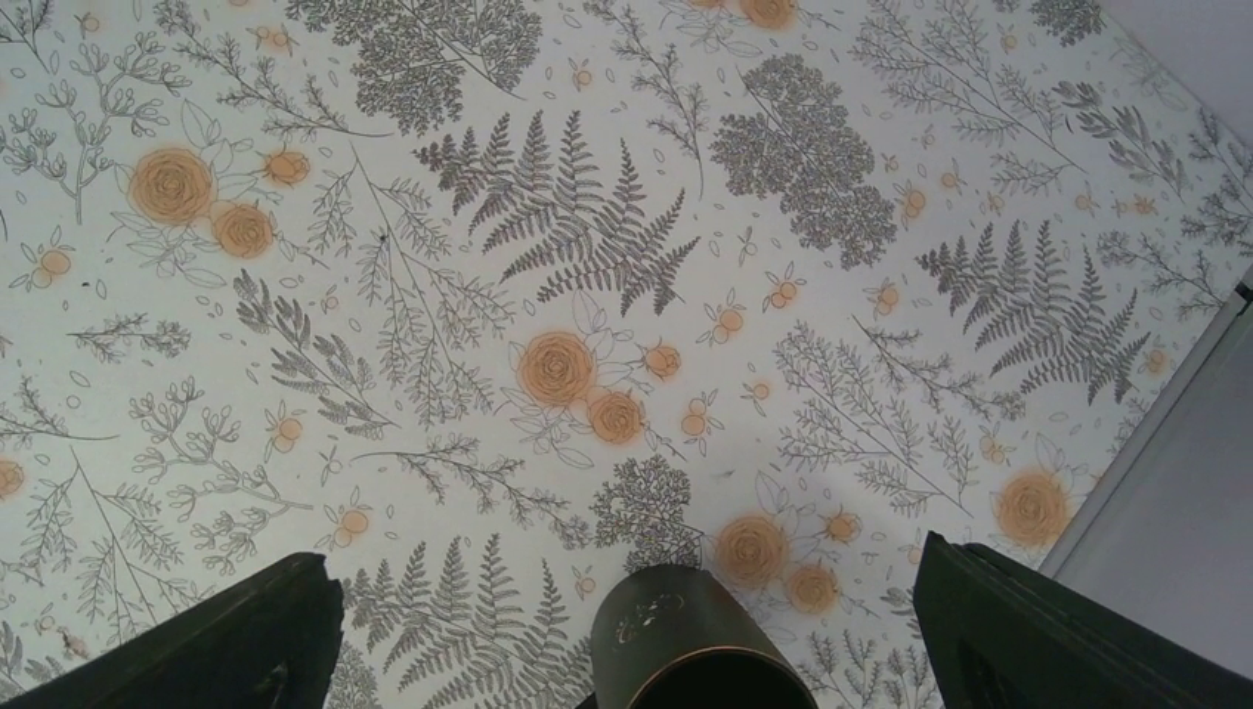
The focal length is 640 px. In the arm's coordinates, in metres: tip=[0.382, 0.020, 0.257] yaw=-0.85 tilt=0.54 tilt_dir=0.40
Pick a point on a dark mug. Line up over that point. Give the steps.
Dark mug: pixel (684, 653)
Going straight down, the gripper lands at: (564, 454)
Offset right in the image ~ 0.038 m
Offset up in the image ~ -0.066 m
Image right, in the arm's axes = (cos(yaw), sin(yaw)) = (cos(-0.85), sin(-0.85)) = (0.660, -0.751)
Image up, in the arm's axes = (-sin(yaw), cos(yaw)) = (0.751, 0.660)
Move = offset right * image right + offset up * image up = 0.038 * (0.660, -0.751) + (-0.066) * (0.751, 0.660) = (-0.024, -0.072) m
New position = tip + move = (0.382, 0.020) + (-0.024, -0.072) = (0.358, -0.052) m
Distance to move = sqrt((-0.024)**2 + (-0.072)**2) = 0.076 m
Lined up to begin with (within 0.02 m)? 0.076 >= 0.02, so no
